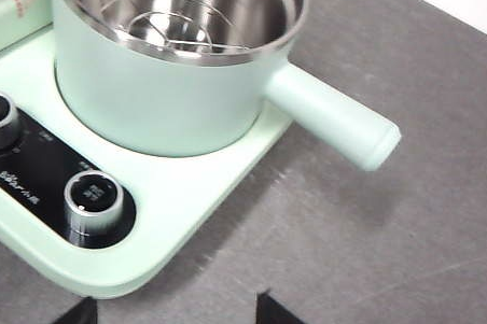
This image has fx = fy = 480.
approach-axis distance from the fingertips to the bare steel rack @ <165, 26> (mm) = 271
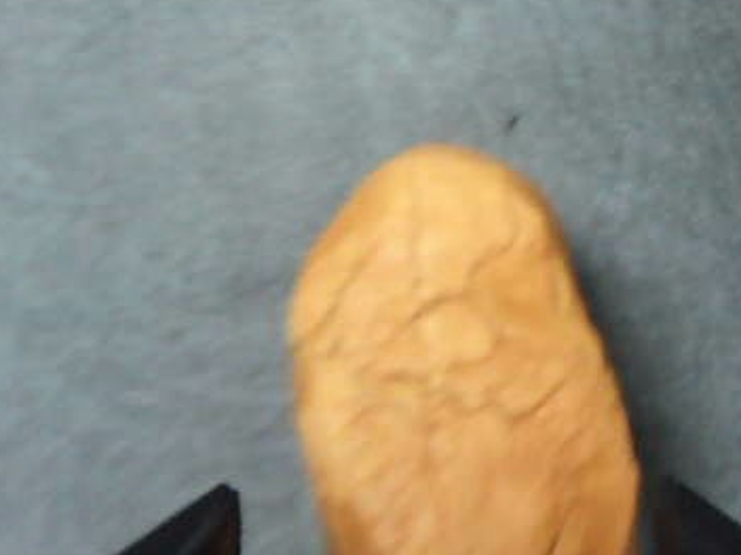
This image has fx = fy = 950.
approach-axis distance from the fingertips to the potato @ <463, 435> (mm) = 16
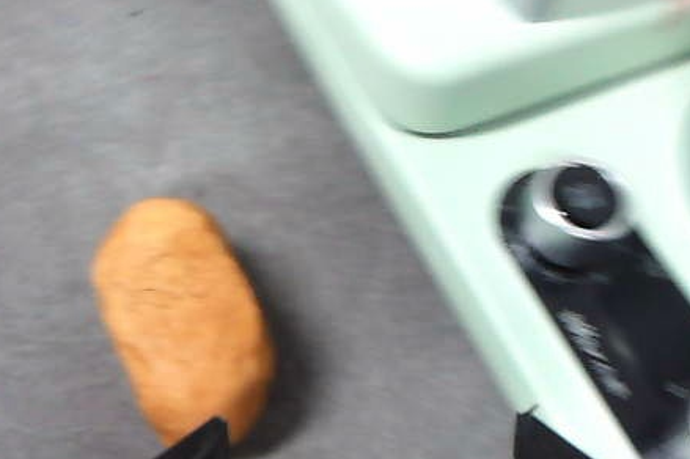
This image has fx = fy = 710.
approach-axis distance from the fingertips to the potato @ <181, 318> (mm) = 109
